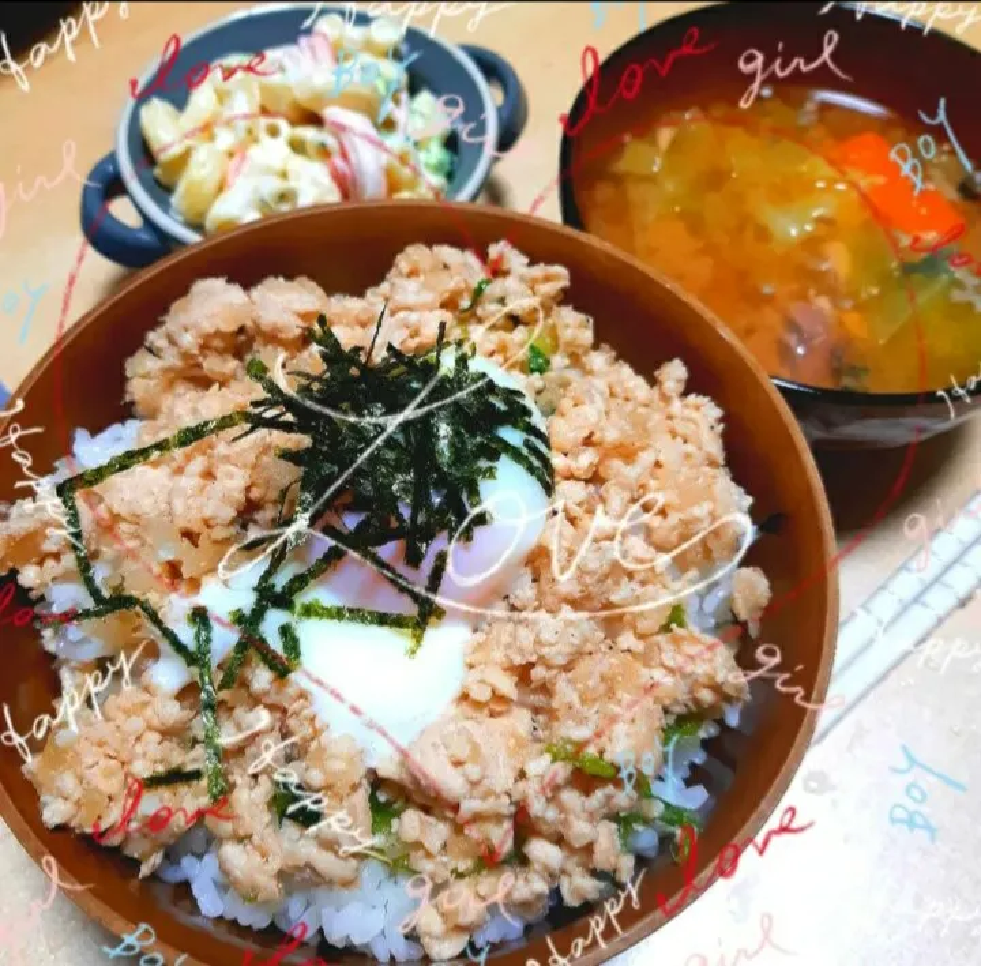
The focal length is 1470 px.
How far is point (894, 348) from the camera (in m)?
0.37
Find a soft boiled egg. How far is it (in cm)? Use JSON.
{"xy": [368, 651], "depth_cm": 29.1}
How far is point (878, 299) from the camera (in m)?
0.37
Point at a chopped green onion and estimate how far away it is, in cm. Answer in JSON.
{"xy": [582, 759], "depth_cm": 28.2}
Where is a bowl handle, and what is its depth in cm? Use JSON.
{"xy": [111, 225], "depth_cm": 36.9}
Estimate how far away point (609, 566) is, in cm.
29.7
